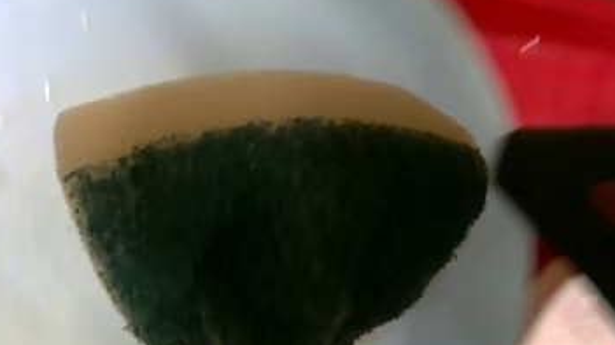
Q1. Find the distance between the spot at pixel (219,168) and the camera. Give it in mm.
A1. I'd say 69 millimetres.

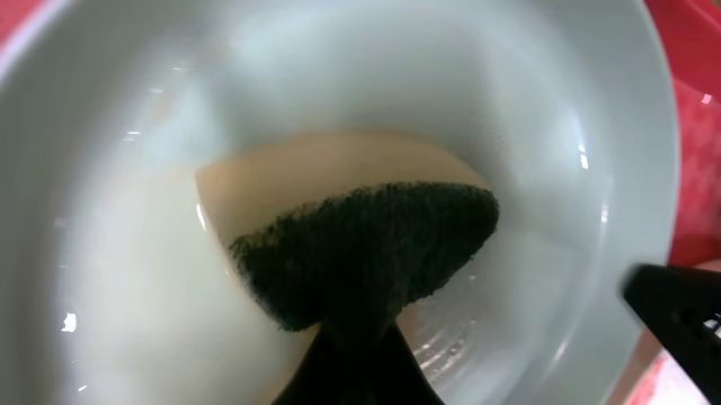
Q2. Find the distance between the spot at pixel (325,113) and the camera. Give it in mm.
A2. I'd say 86 millimetres.

